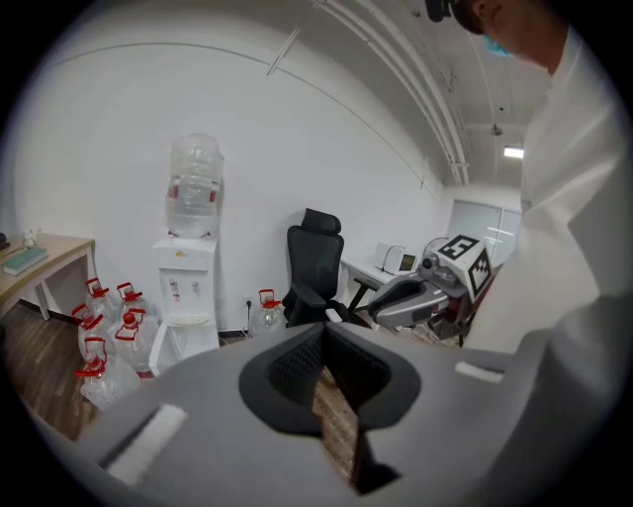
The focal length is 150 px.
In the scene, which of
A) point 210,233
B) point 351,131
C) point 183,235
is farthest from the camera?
point 351,131

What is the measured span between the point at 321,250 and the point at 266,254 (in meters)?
0.428

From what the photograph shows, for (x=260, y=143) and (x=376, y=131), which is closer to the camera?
(x=260, y=143)

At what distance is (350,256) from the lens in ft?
4.879

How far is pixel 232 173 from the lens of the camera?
81.0 cm

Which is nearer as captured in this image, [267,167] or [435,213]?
[267,167]

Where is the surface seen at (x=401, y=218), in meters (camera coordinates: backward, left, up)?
(-1.826, -1.122, 0.451)

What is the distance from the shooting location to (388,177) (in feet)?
5.054

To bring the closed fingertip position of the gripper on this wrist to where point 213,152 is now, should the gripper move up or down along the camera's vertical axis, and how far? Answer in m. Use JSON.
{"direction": "up", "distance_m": 0.529}

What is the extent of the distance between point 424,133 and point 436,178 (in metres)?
0.925

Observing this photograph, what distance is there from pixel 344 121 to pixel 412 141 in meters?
1.402

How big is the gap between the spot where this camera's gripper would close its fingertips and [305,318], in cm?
94.6

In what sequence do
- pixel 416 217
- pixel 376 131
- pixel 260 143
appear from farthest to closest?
pixel 416 217 > pixel 376 131 > pixel 260 143

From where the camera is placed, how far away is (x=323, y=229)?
1179 mm

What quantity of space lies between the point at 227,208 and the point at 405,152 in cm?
221.6

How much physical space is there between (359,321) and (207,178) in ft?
4.074

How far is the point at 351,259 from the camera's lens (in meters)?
1.478

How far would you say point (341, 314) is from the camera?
101.2 cm

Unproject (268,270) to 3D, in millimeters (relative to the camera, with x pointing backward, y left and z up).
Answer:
(-1116, 377, -146)

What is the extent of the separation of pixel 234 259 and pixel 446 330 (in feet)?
3.643

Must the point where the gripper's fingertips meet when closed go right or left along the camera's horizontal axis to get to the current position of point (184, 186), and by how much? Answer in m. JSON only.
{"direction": "left", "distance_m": 0.605}

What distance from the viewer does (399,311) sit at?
16.8 centimetres

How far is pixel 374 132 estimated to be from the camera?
4.287 feet

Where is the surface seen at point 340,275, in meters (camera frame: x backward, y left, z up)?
(-1.486, -0.236, -0.242)

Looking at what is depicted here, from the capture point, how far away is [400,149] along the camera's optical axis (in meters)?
1.574

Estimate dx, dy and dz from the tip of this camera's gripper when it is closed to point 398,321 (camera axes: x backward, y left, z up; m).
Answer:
(-0.060, -0.097, -0.037)
